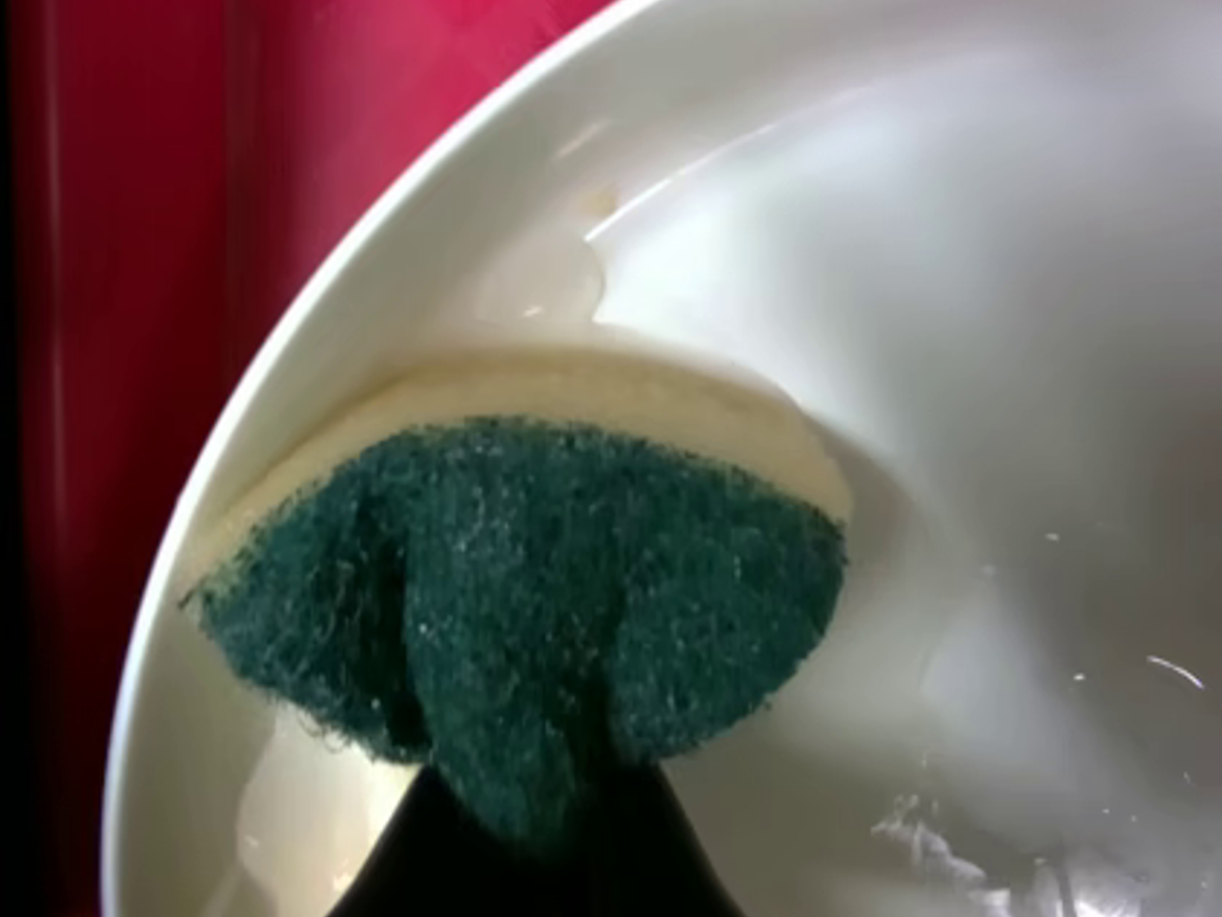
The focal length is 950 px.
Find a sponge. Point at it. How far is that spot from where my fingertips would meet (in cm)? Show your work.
Where the fingertips would meet: pixel (537, 758), depth ≈ 9.5 cm
Sponge: pixel (523, 581), depth ≈ 7.6 cm
Forward = object depth - fingertip depth = 7.6 - 9.5 = -1.9 cm
Right of the fingertips ≈ -0.1 cm
Down from the fingertips ≈ -2.1 cm
Total distance = √(forward² + right² + down²) = √((-1.9)² + (-0.1)² + (-2.1)²) = 2.8 cm
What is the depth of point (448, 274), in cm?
8.6
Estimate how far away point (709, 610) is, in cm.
7.8
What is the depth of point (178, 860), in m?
0.090
